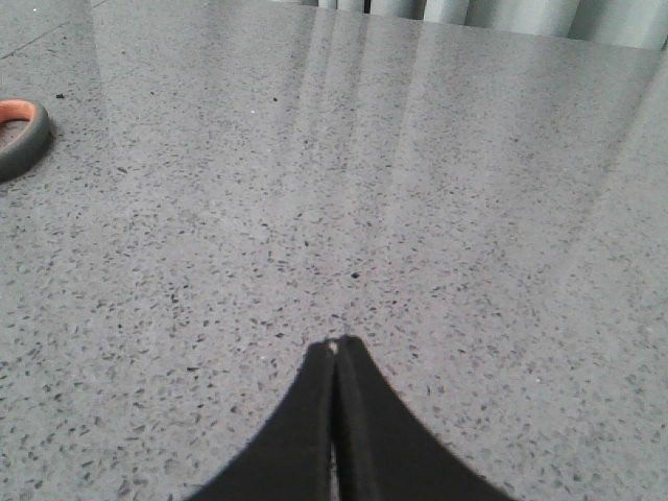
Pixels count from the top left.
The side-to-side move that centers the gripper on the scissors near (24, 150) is 0.144 m to the left.
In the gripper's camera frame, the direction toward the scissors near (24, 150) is up.
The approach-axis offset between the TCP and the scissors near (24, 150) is 0.142 m.
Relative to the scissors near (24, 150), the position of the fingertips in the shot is lower.
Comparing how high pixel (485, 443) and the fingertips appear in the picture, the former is lower.
